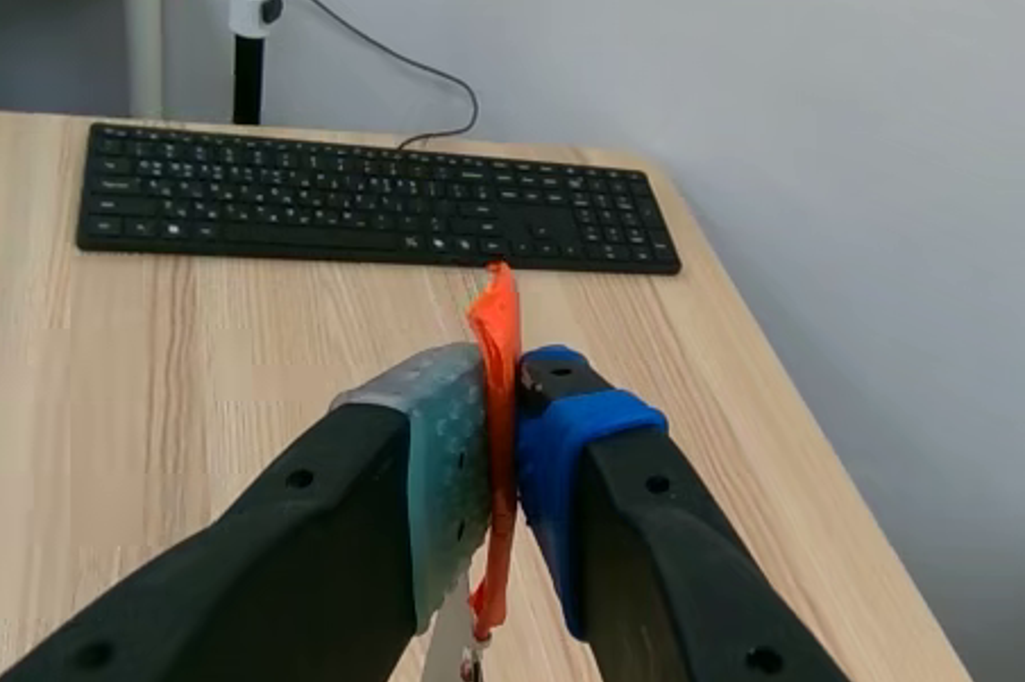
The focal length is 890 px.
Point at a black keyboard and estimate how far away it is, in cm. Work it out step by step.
Position in the image: (187, 193)
Endpoints: (84, 187), (659, 211)
Apparent size = sqrt((659 - 84)^2 + (211 - 187)^2) = 576 px
True size: about 40.5 cm
Distance = focal length * true size / apparent size = 890 * 40.5 / 576 = 62.6 cm
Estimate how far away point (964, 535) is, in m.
0.892
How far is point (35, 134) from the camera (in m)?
0.589
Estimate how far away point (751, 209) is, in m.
0.781
